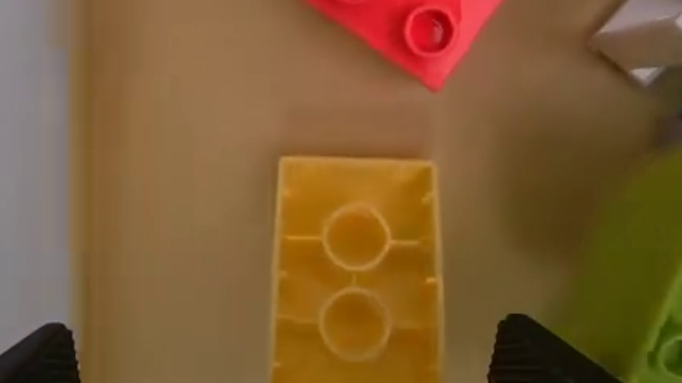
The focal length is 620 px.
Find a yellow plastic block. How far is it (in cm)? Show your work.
Location: (356, 284)
Edge pixels: (274, 286), (439, 291)
Span in pixels = sqrt((439 - 274)^2 + (291 - 286)^2) = 165 px
Actual span ≈ 3.2 cm
Distance from the camera = focal length * actual span / span in pixels = 620 * 3.2 / 165 = 12.0 cm
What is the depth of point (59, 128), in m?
0.145
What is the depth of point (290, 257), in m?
0.126
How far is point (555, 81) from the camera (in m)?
0.131
